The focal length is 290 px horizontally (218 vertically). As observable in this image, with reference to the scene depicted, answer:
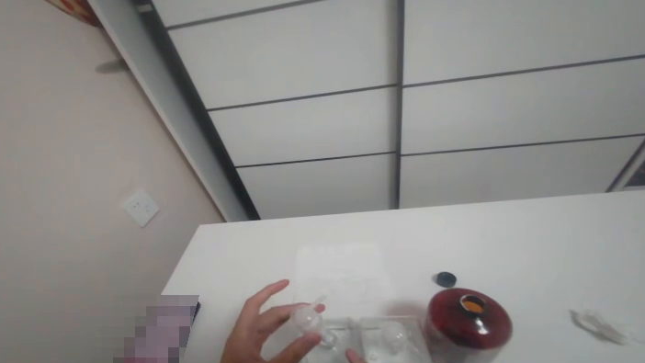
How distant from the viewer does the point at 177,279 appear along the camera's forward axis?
0.51 m

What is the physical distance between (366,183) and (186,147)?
0.56m

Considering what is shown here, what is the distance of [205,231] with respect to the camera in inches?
24.18

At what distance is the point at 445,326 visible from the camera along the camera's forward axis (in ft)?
0.99

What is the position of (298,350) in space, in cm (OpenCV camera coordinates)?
(-2.3, 20.3, 26.3)

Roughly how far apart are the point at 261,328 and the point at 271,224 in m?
0.33

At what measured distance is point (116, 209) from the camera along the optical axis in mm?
595

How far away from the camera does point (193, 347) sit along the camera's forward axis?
37.8 centimetres

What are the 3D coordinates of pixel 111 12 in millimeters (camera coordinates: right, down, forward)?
(-451, -478, 580)

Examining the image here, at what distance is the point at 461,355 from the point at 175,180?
766mm

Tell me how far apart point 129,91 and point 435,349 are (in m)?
0.86

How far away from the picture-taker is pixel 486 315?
0.30m

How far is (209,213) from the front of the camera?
36.54 inches

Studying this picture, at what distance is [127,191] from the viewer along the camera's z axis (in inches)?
24.72

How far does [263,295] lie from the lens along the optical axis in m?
0.29

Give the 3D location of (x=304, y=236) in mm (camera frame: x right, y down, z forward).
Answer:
(-37, 142, 568)
